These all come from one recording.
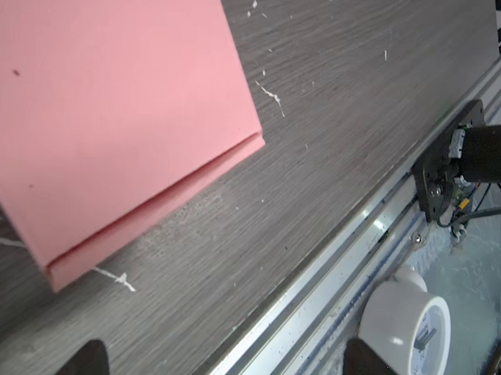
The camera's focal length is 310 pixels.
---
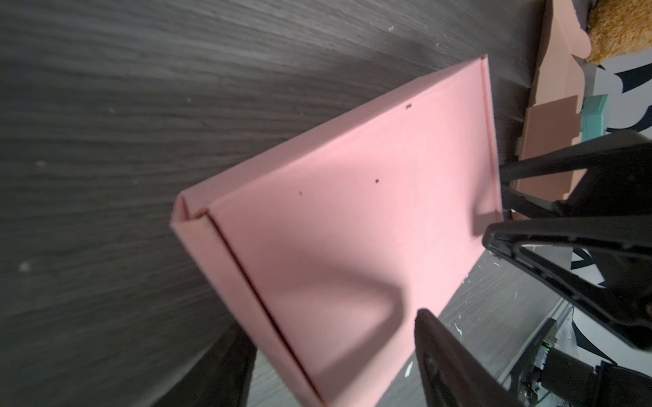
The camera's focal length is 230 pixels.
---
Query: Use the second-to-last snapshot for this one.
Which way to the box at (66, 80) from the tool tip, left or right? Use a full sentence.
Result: Horizontally, the box at (66, 80) is offset from the gripper to the left.
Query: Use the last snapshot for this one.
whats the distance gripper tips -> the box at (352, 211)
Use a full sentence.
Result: The box at (352, 211) is located 4.9 cm from the end effector's fingertips.
